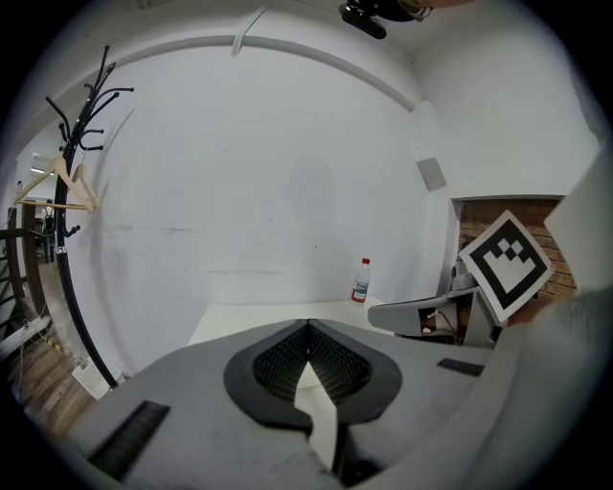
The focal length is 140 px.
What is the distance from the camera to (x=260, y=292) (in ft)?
1.859

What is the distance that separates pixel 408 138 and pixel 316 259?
1072 millimetres

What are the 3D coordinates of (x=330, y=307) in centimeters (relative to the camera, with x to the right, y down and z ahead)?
(10.8, 28.7, 61.3)

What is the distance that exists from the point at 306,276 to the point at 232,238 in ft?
1.119

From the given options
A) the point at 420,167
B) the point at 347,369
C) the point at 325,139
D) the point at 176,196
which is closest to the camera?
the point at 347,369

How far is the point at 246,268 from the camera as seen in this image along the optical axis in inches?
21.47

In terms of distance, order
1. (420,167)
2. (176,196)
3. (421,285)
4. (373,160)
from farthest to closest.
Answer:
(421,285)
(420,167)
(373,160)
(176,196)

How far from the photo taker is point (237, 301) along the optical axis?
0.539 m

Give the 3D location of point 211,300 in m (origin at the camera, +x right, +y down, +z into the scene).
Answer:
(-0.391, 0.234, 0.507)

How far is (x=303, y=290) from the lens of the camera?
623 mm

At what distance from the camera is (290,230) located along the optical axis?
23.02 inches

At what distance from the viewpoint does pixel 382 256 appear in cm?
74.7

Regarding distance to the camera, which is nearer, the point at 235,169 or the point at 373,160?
the point at 235,169

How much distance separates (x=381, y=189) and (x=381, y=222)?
178 mm

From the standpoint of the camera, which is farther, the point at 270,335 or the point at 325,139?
the point at 325,139

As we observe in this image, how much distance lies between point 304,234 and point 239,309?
39.9 centimetres

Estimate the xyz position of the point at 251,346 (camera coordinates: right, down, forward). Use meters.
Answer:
(-0.029, 0.054, 0.064)

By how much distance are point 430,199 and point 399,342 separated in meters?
1.198

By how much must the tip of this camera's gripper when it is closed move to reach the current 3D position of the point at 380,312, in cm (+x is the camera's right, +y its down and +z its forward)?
(7.8, 2.6, 3.8)

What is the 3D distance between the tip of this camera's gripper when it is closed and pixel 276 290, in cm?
51.6

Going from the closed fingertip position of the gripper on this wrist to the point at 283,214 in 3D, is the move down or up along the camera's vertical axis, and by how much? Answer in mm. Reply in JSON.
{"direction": "up", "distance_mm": 171}

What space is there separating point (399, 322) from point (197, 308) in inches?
27.07

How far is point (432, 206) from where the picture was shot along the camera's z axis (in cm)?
81.8

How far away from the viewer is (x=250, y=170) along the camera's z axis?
0.512m

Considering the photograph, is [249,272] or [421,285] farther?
[421,285]

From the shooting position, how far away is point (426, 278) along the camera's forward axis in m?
0.901

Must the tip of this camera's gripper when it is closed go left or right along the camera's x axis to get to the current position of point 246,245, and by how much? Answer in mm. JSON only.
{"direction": "left", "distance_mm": 242}
